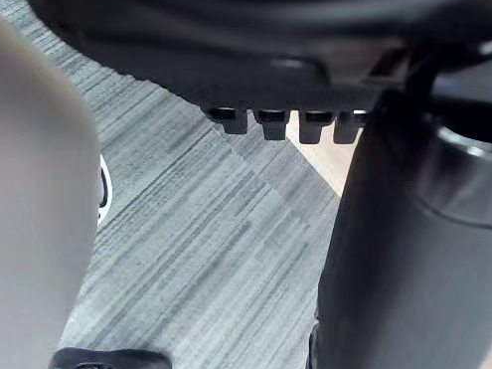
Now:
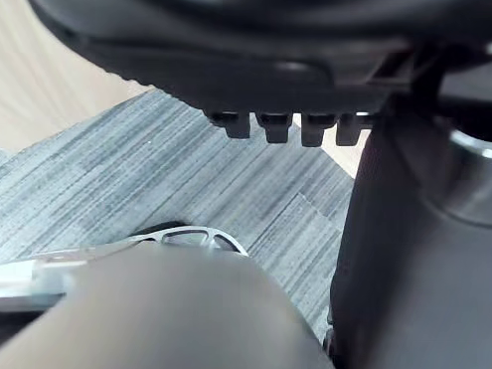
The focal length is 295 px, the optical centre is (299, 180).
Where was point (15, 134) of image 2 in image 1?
out of view
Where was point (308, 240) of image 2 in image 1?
[220, 176]
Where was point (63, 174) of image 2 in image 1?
out of view
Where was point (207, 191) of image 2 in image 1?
[102, 114]
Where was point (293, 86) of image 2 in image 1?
on the gripper
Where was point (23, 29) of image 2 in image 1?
out of view
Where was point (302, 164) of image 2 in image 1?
hidden
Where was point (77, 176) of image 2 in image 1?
out of view
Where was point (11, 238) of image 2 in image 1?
out of view
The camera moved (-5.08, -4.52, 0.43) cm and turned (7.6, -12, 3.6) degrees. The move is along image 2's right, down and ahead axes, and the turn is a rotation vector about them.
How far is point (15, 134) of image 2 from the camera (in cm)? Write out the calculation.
In image 1: out of view, so can't triangulate
Estimated depth ≈ 43.6 cm
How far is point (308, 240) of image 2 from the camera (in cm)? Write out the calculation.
In image 1: (220, 176)
Lens distortion: small
Without the rotation = (220, 176) rotated by (-7.6, 12, -3.6) degrees = (284, 218)
Shift in x = 284 - 308 = -24 px
Pixels from centre = 284 - 299 = -15 px
Depth = (focal length · move right - pixels from centre · move ahead) / shift = (295 · (-5.08) - (-15) · 0.43) / (-24) = (-1498.6 - (-6.45)) / (-24) = -1492.15 / (-24) = 62.2 cm
